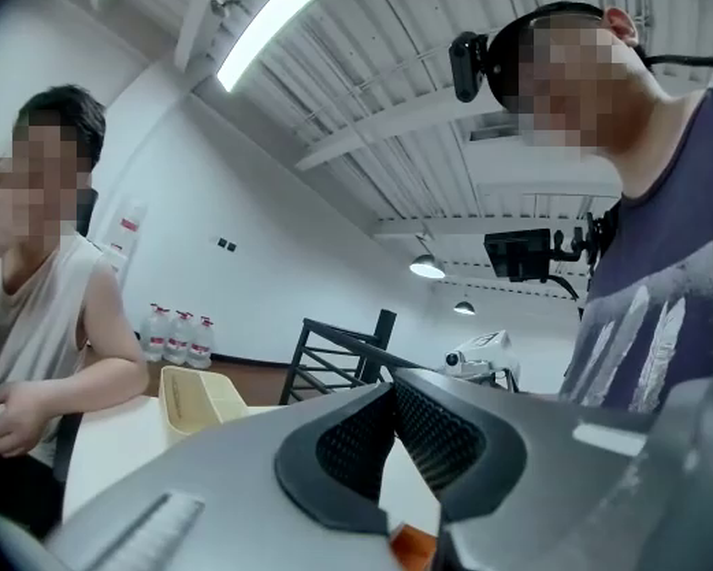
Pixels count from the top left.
Operator: What is the distance between the camera and the spot at (263,130)? [metres]
Robot: approximately 2.09 meters
Operator: Tell me which of the spot at (242,236) and the spot at (456,251) sits nearer to the lens.
Robot: the spot at (242,236)
Operator: How far away from the viewer does the spot at (277,215) sit? [metres]
Robot: approximately 2.51 meters
Operator: What distance separates the spot at (263,130) from the spot at (299,344)? [metres]
Robot: approximately 2.49 meters
